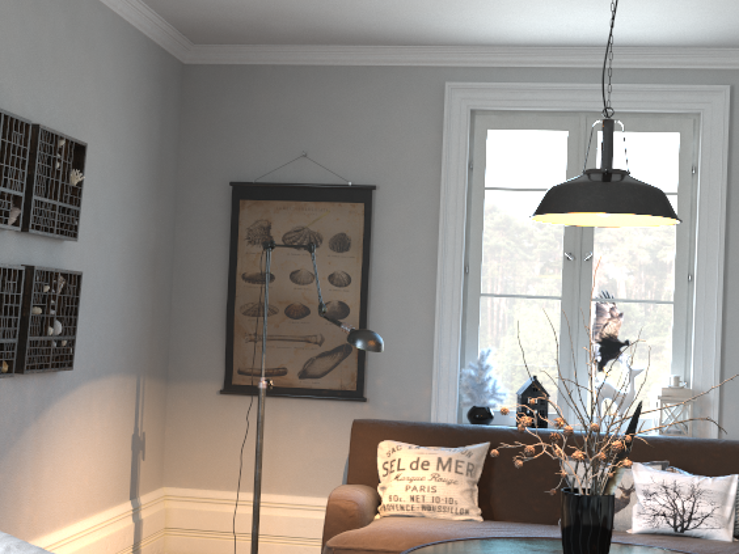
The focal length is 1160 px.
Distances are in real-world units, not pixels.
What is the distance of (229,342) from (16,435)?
6.08 ft

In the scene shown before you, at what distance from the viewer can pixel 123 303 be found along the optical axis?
556cm

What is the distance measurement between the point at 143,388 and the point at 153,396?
0.58ft

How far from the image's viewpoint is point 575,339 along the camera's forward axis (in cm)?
598

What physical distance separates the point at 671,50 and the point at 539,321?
1523mm

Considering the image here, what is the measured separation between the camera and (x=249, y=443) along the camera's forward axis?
243 inches

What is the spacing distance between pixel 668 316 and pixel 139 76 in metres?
2.91

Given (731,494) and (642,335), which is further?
(642,335)

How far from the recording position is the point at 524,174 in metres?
6.08

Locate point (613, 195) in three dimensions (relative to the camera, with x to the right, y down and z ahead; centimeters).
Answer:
(77, -26, 369)

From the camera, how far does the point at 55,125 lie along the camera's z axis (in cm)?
472

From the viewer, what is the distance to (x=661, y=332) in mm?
5939

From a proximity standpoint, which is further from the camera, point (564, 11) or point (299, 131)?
point (299, 131)

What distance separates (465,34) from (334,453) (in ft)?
7.41

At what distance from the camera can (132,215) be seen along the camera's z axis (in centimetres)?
564

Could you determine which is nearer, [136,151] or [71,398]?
[71,398]

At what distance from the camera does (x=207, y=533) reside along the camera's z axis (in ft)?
20.2

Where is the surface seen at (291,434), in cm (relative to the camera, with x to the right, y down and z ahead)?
(-41, 83, 615)

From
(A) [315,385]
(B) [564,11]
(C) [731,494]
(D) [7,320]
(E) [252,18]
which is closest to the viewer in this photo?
(D) [7,320]

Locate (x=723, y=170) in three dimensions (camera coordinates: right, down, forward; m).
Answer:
(1.78, -0.53, 5.85)

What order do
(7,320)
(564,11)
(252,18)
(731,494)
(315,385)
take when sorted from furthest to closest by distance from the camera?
(315,385) → (252,18) → (564,11) → (731,494) → (7,320)

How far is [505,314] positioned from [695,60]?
160 centimetres

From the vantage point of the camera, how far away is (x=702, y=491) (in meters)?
4.94
